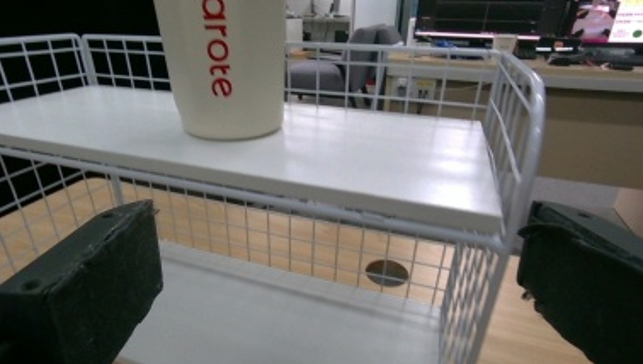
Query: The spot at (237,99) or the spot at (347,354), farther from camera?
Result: the spot at (347,354)
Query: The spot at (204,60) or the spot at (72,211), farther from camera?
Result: the spot at (72,211)
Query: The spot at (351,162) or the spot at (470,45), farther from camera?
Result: the spot at (470,45)
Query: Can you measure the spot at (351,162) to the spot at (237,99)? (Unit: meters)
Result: 0.078 m
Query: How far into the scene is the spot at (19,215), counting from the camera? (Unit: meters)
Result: 0.539 m
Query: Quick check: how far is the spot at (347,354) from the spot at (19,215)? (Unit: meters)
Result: 0.542 m
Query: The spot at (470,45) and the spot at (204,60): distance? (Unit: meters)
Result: 1.784 m
